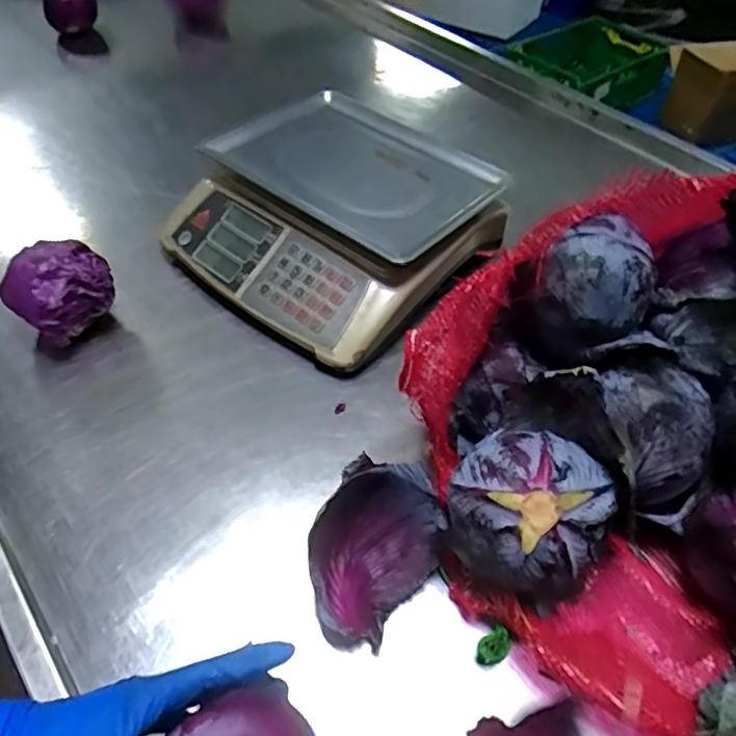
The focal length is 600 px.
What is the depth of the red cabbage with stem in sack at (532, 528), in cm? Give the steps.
Edges: (536, 430), (536, 602)
Physical span: about 14.1 cm
Span in the image = 602 - 430 = 172 px
Distance = focal length * physical span / span in the image = 600 * 14.1 / 172 = 49.2 cm
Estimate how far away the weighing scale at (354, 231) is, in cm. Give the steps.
Edges: (202, 142), (431, 297)
Physical span: about 36.2 cm
Span in the image = sqrt((431 - 202)^2 + (297 - 142)^2) = 277 px
Distance = focal length * physical span / span in the image = 600 * 36.2 / 277 = 78.4 cm
